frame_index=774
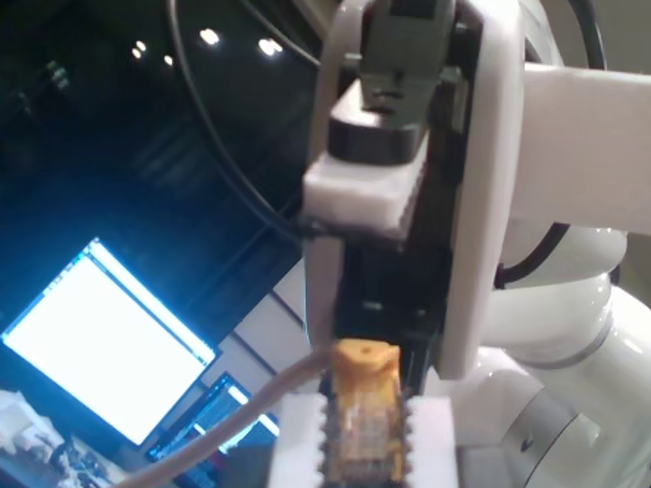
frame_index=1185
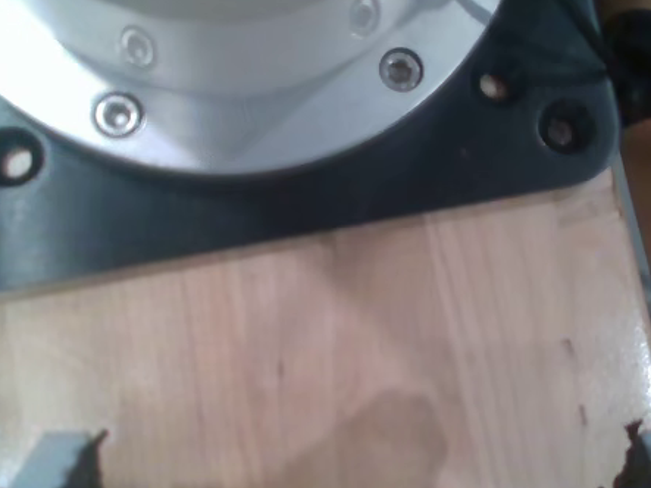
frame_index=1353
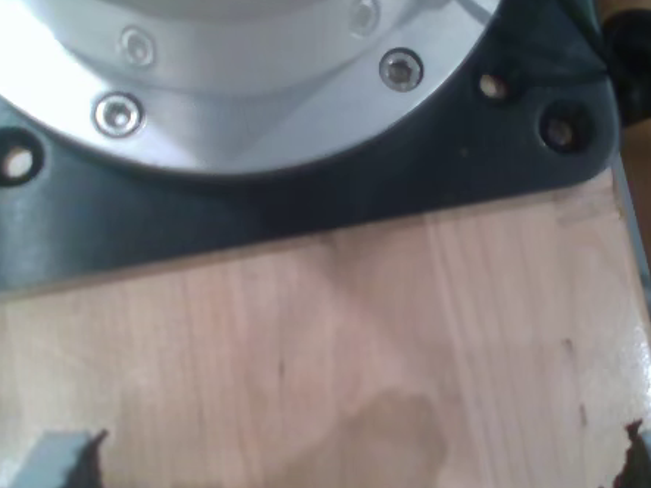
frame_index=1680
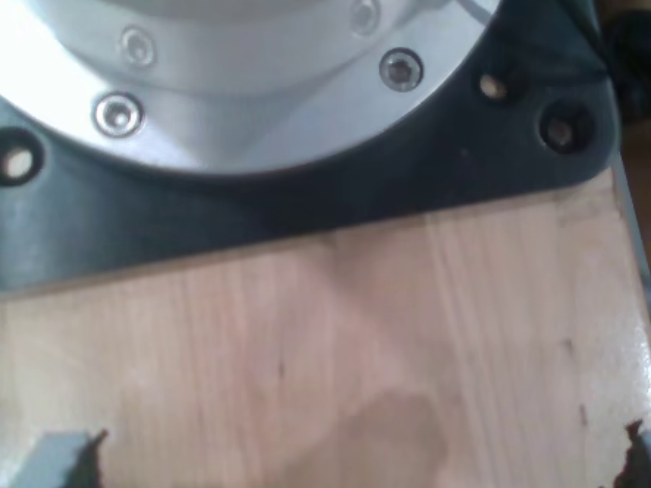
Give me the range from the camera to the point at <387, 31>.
approx. 0.13 meters
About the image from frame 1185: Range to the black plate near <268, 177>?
approx. 0.17 meters
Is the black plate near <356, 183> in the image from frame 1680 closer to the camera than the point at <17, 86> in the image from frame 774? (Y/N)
Y
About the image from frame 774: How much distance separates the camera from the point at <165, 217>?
approx. 3.35 meters
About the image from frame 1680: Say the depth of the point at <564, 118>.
approx. 0.19 meters
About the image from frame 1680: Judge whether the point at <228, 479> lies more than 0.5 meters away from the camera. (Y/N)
N
